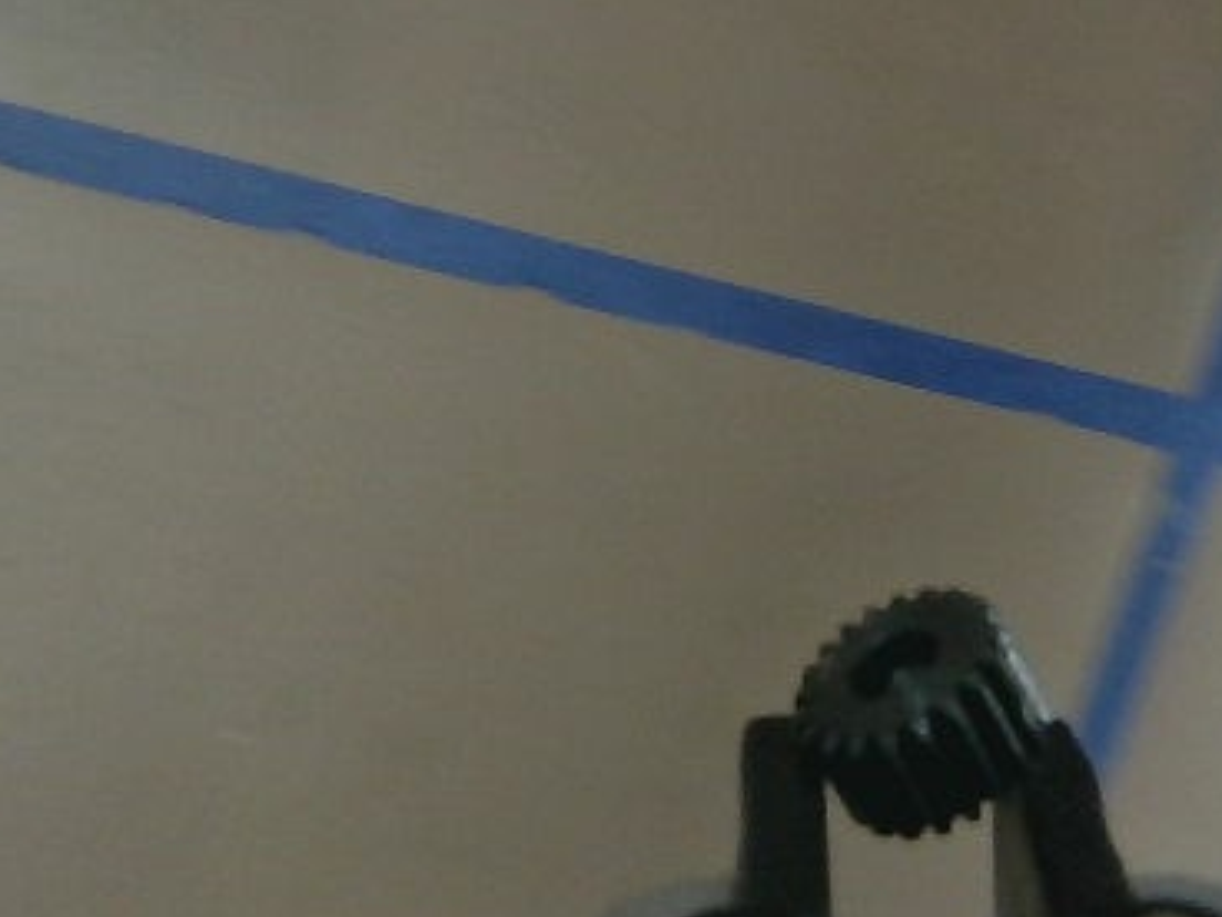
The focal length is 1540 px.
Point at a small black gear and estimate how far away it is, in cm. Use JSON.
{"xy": [924, 722], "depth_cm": 14.5}
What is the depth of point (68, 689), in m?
0.26
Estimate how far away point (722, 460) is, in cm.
26.0
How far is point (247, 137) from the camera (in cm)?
23.6
